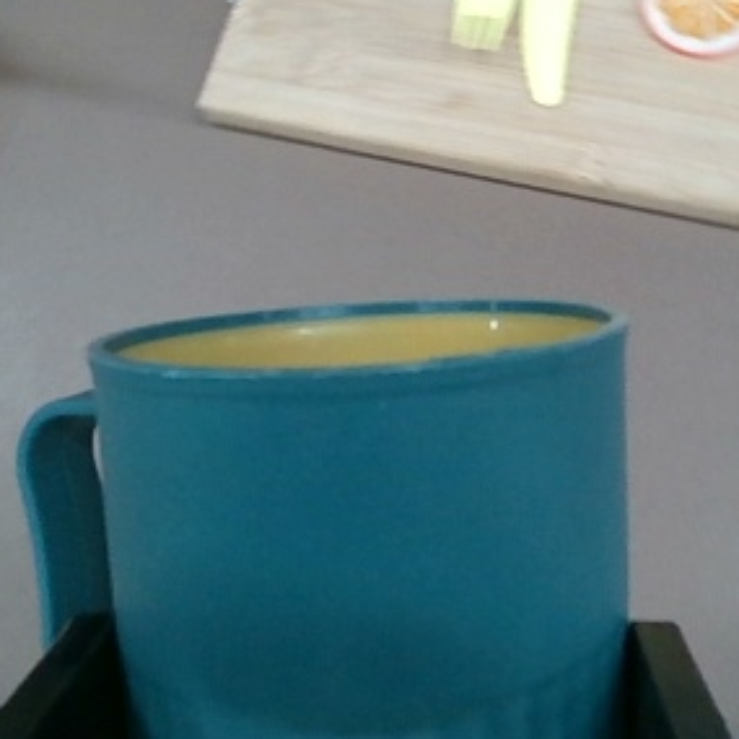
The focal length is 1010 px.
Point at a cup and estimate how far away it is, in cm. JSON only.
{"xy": [340, 519], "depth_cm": 11.0}
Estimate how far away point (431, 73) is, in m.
0.46
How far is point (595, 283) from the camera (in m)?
0.44
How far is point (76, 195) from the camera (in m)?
0.48
